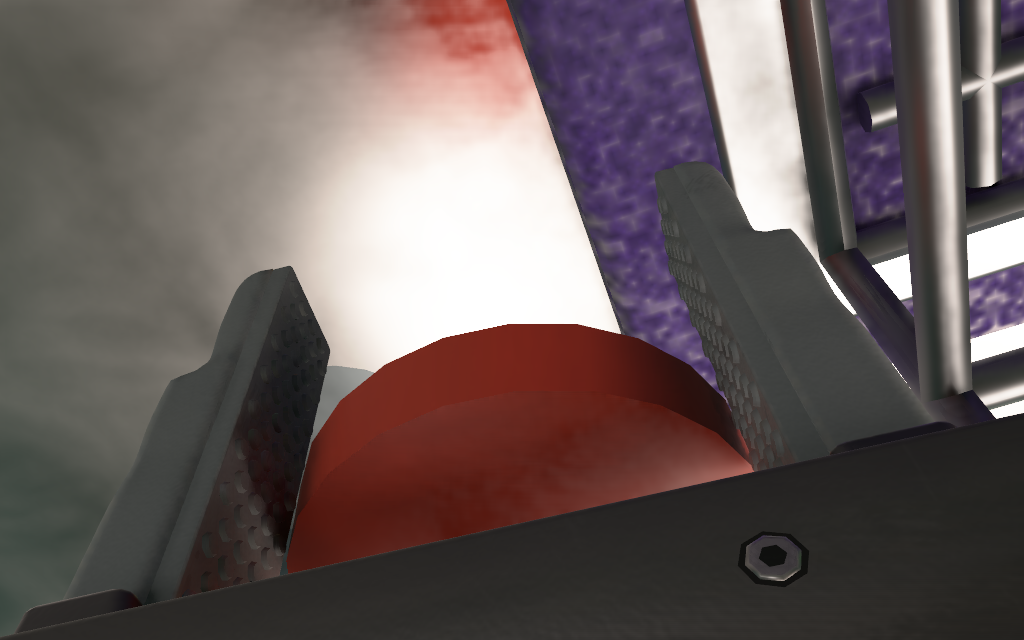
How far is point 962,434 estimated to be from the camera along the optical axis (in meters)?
0.06

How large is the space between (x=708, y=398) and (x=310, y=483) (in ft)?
0.18

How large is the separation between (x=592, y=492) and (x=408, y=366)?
0.096 ft

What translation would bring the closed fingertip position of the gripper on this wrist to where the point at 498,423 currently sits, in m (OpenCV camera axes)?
(0.004, 0.022, -0.052)

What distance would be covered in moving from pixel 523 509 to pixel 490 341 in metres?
0.02

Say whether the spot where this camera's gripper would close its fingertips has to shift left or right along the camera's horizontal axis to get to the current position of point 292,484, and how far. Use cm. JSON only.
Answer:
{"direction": "left", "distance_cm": 2.8}

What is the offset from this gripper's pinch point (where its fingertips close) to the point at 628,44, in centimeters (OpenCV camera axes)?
(3.1, -5.1, 3.3)

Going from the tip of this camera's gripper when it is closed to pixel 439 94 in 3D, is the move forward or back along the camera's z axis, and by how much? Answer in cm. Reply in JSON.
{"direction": "forward", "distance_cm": 5.3}

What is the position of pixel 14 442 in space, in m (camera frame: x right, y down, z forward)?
(-0.154, 0.038, 0.259)

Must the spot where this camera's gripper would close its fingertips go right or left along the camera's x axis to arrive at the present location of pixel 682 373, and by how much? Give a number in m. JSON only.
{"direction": "right", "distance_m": 0.028}

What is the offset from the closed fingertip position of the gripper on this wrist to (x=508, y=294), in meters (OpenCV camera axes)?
(0.004, 0.003, 0.087)

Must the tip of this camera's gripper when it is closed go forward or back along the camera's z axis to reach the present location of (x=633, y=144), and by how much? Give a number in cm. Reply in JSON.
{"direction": "forward", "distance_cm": 4.6}

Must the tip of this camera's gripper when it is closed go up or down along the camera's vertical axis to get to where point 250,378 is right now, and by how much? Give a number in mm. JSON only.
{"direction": "down", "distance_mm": 18}

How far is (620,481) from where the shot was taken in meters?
0.10

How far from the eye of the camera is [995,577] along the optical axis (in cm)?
5.3

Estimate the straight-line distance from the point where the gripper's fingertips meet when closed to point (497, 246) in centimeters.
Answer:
7.9

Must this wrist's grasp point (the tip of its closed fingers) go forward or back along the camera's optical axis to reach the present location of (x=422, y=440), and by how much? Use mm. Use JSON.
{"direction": "back", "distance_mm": 50}

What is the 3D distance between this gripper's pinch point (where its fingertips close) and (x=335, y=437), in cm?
5.2

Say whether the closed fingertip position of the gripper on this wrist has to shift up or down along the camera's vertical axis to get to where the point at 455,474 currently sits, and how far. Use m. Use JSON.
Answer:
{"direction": "down", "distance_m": 0.029}

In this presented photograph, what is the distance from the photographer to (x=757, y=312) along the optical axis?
0.337 ft
